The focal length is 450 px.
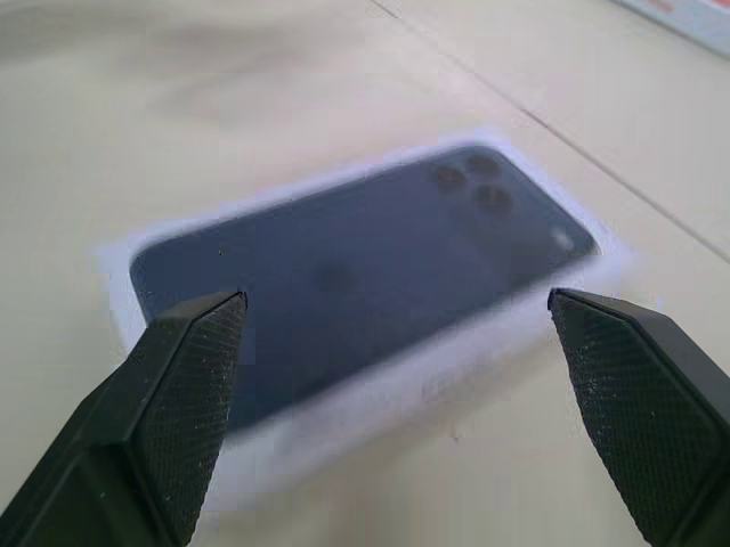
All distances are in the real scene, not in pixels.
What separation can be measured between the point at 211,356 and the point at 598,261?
16.0cm

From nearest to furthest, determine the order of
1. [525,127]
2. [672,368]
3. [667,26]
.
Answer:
[672,368] < [525,127] < [667,26]

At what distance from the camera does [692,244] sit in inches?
8.93

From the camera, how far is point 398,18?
366 millimetres

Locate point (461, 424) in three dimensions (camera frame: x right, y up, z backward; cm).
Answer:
(3.2, -4.8, -14.2)

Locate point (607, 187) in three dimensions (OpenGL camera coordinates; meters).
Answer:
(0.139, 0.048, -0.250)

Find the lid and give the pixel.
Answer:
(365,263)

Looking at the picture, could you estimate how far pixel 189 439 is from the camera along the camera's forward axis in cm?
6.9

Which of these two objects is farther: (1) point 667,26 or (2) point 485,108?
(1) point 667,26

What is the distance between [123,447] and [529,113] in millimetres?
307

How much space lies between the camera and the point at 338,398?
0.133 m

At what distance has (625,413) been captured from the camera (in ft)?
0.241

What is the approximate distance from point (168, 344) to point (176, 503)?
0.023 m

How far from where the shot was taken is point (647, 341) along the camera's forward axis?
0.070 metres

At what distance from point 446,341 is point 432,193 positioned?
70mm

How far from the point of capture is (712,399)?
5.9 centimetres

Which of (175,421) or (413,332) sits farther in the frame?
(413,332)

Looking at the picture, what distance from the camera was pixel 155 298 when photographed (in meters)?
0.147
